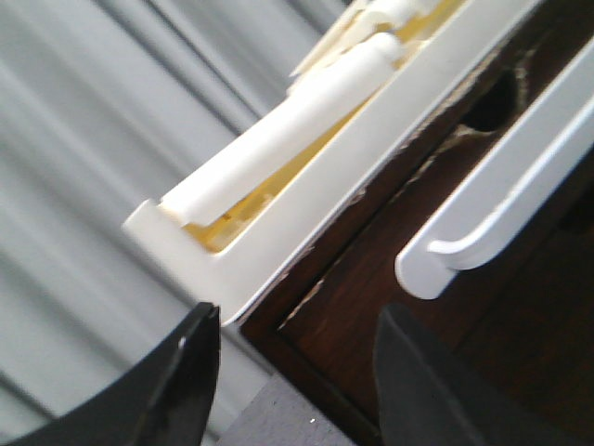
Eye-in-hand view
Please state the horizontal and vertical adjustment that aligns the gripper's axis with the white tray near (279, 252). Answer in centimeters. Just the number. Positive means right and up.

(-0.7, -2.8)

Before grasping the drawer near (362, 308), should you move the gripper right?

yes

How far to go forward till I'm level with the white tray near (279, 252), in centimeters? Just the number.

10.2

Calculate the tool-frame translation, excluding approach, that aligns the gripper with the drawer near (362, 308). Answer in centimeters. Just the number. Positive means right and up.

(3.3, -5.3)

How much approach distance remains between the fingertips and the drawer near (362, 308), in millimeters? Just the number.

93

